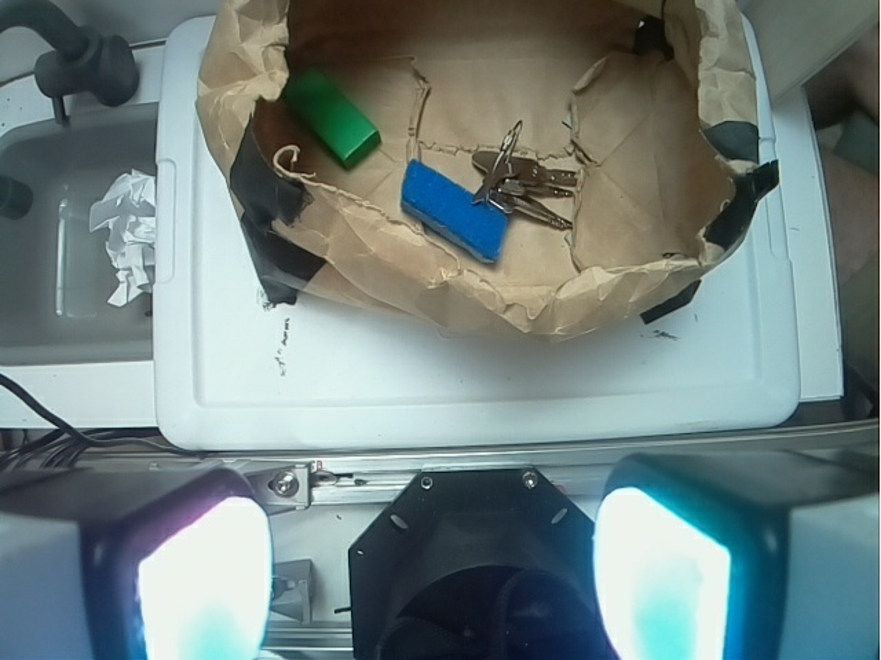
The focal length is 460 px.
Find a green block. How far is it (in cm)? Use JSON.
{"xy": [329, 118], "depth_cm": 27.7}
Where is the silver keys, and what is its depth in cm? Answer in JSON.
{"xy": [521, 180], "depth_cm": 28.3}
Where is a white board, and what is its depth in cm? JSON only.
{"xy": [483, 380], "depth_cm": 28.1}
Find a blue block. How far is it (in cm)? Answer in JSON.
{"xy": [453, 211], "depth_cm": 26.6}
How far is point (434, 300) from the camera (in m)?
0.173
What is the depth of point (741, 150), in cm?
17.5
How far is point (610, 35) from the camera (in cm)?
28.7
